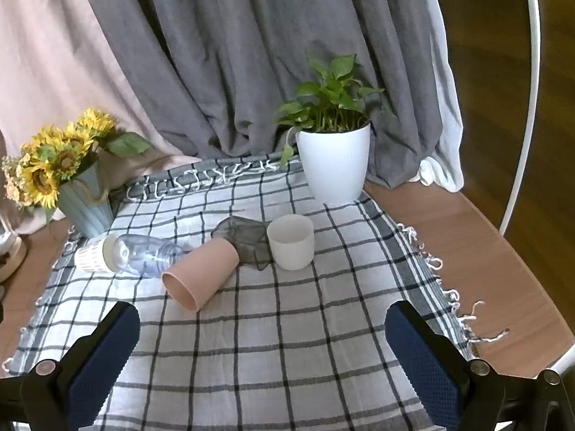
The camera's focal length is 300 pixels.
Is more or less of the white patterned cap located at [95, 255] found on the photo's right half than on its left half?
Options: less | more
=> less
A point further along the ray from the white patterned cap located at [95, 255] past the white cup located at [290, 241] lies on which side of the white cup located at [290, 241], right or left?
Options: right | left
=> right
If the photo were rotated a quarter turn clockwise, would the pink cup located at [200, 271] end up nearer the top or bottom?
Options: top | bottom
=> top
